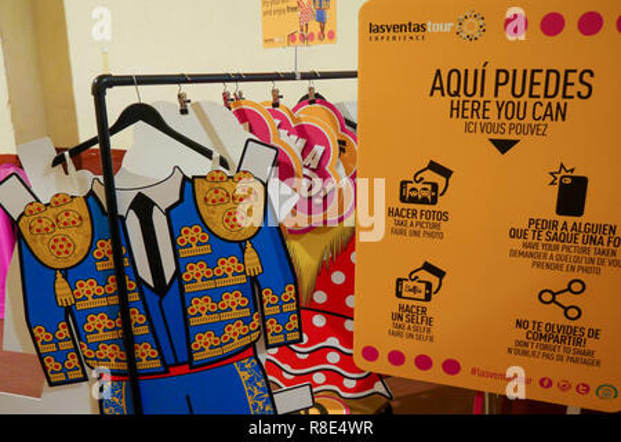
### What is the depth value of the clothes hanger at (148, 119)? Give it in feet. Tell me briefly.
Around 5.4 ft.

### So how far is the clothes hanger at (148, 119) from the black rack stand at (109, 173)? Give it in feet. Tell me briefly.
approx 0.5 ft

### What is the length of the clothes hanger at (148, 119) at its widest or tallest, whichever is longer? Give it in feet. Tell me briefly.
I'd say 1.4 ft.

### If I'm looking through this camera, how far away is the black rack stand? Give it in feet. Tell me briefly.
It's 5.3 ft away.

